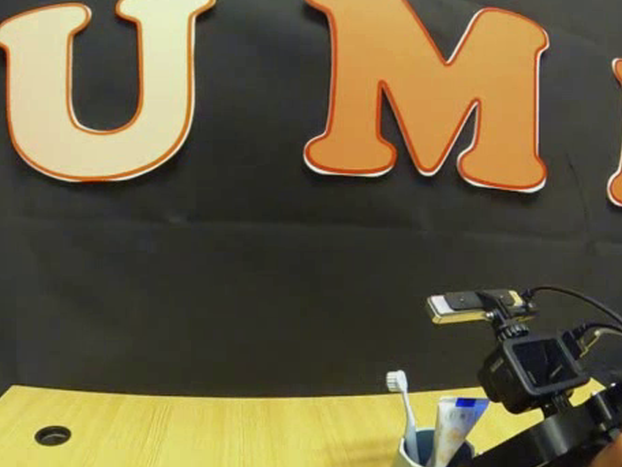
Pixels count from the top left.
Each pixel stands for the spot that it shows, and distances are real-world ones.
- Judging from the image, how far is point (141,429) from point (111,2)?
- Around 719mm
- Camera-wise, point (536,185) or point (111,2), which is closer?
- Point (111,2)
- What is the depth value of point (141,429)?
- Around 546mm
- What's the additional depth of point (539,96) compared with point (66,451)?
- Around 138mm
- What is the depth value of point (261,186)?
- Around 582mm
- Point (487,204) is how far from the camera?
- Around 632mm
